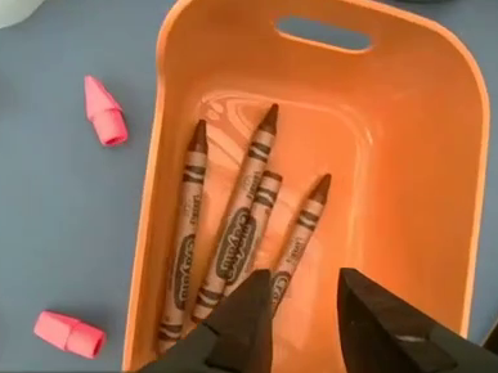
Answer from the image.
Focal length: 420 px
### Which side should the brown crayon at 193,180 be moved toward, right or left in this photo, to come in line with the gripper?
Right

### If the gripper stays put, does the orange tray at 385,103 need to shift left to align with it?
Yes

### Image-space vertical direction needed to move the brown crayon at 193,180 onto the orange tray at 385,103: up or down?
Up

